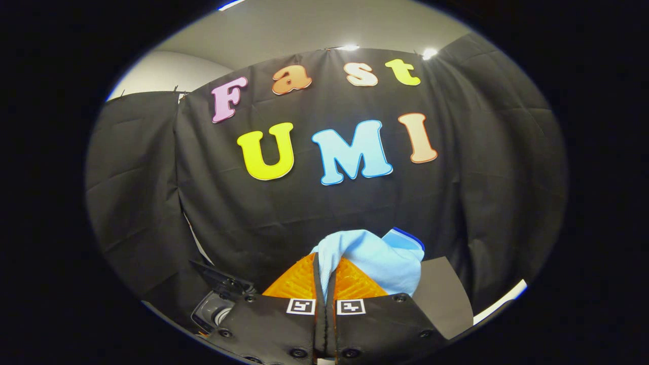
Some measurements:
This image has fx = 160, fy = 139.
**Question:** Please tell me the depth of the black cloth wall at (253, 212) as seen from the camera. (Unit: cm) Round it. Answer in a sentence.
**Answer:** The estimated depth of the black cloth wall at (253, 212) from the camera is 81 centimetres.

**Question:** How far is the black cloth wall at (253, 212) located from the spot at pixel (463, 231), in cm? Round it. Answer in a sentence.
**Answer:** In the real scene, the black cloth wall at (253, 212) and the spot at pixel (463, 231) are separated by 119 centimetres, point to point.

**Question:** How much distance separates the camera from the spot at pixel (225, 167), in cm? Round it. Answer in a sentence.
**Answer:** Along the camera's viewing axis, the spot at pixel (225, 167) is 75 centimetres out.

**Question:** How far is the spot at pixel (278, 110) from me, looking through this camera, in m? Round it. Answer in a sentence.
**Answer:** The estimated depth of the spot at pixel (278, 110) from the camera is 0.73 metres.

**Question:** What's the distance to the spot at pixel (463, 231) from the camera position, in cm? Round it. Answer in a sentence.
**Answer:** From the lens, the spot at pixel (463, 231) is about 65 centimetres away.

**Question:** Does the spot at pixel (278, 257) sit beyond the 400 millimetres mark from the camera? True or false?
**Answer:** True

